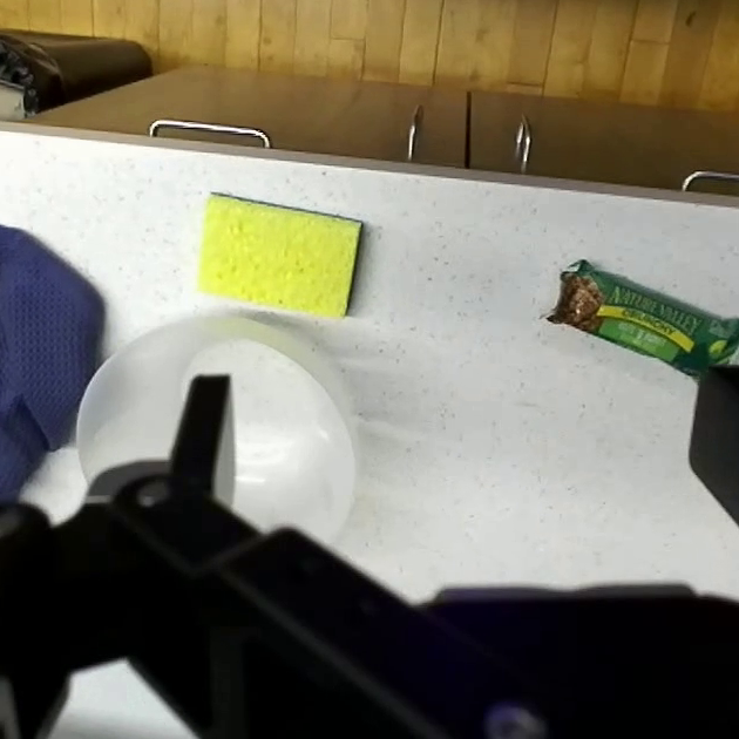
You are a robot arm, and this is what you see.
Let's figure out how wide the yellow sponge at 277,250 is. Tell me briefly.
Edge to edge, the yellow sponge at 277,250 spans 7.2 cm.
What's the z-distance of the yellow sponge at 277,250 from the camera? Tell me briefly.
The estimated depth of the yellow sponge at 277,250 from the camera is 61.1 cm.
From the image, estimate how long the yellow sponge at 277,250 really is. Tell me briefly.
The longest visible dimension of the yellow sponge at 277,250 is 11.0 cm.
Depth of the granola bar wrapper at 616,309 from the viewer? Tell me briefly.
The range from the camera to the granola bar wrapper at 616,309 is 59.5 cm.
